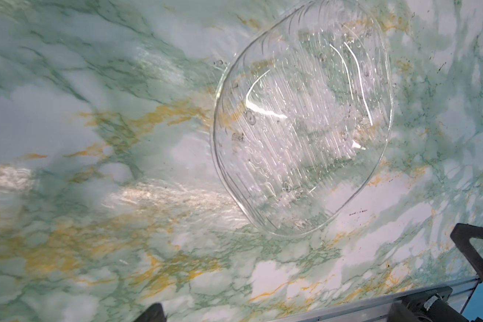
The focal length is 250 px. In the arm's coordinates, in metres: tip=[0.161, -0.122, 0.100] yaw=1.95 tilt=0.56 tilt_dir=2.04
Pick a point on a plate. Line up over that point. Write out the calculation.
Plate: pixel (303, 115)
Going straight down, the gripper lands at: (199, 207)
Error right in the picture ≈ 0.083 m
Error up in the picture ≈ 0.048 m
Picture right, in the arm's axes = (cos(yaw), sin(yaw)) = (cos(1.95), sin(1.95)) = (-0.370, 0.929)
Picture up, in the arm's axes = (-sin(yaw), cos(yaw)) = (-0.929, -0.370)
Move = error right · picture right + error up · picture up = 0.083 · (-0.370, 0.929) + 0.048 · (-0.929, -0.370) = (-0.075, 0.059) m
Goal = tip + move = (0.161, -0.122) + (-0.075, 0.059) = (0.086, -0.063) m
Length of the move = √((-0.075)² + 0.059²) = 0.095 m
Lined up before the move (within 0.02 m)? 0.095 ≥ 0.02, so no
